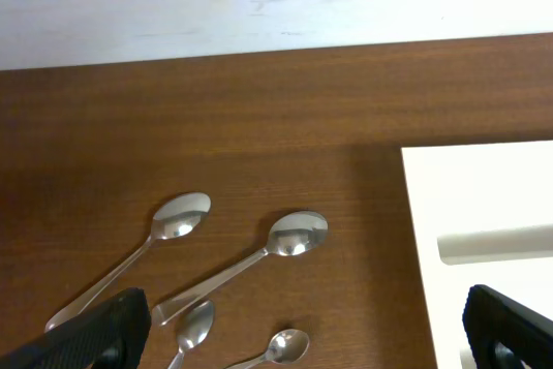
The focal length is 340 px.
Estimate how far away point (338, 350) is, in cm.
29.9
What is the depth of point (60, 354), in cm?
6.3
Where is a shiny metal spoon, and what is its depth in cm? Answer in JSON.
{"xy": [198, 320], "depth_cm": 30.7}
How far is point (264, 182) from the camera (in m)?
0.366
